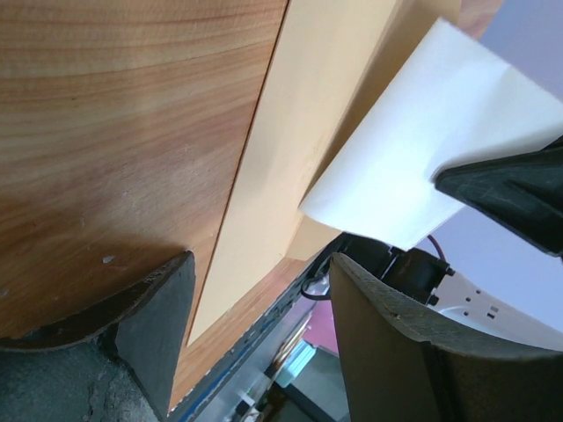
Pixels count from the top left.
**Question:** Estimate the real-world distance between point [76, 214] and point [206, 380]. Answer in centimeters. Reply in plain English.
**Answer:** The 3D distance between point [76, 214] and point [206, 380] comes to 30.4 cm.

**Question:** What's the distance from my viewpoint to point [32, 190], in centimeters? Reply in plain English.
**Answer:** The distance between the lens and point [32, 190] is 7.1 cm.

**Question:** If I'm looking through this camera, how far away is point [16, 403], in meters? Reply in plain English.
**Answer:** Point [16, 403] lies at roughly 0.046 m from the camera.

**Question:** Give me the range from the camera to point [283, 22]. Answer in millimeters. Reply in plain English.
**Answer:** Along the camera's viewing axis, point [283, 22] is 111 mm out.

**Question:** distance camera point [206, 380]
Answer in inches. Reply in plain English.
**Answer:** In camera coordinates, point [206, 380] has a depth of 13.6 in.

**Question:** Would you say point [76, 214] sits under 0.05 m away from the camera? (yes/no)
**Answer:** No.

